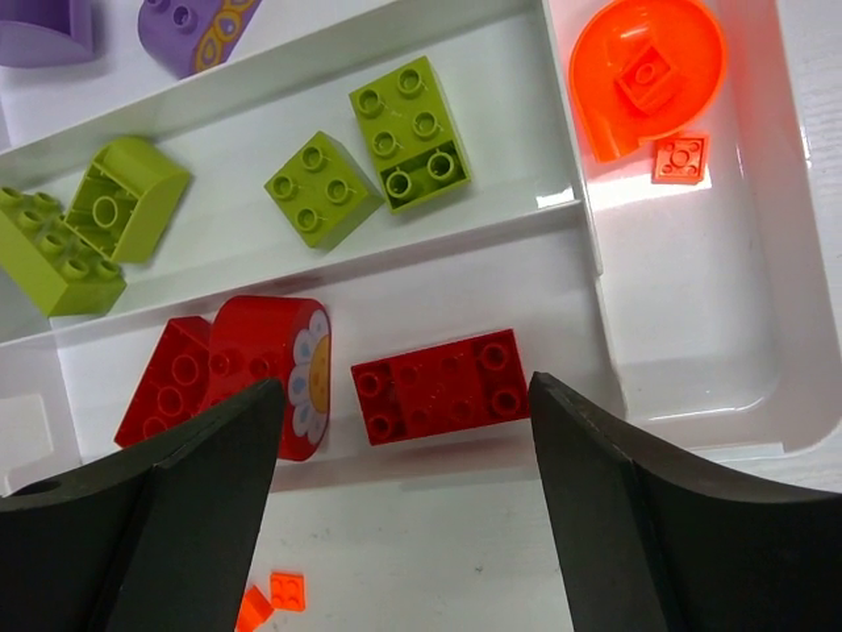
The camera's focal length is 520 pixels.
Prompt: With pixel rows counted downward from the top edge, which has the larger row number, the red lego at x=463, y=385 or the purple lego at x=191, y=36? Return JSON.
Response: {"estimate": "the red lego"}

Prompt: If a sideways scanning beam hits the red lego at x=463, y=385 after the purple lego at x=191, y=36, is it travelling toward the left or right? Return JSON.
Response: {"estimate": "right"}

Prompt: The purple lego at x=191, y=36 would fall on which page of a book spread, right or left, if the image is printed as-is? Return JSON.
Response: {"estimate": "left"}

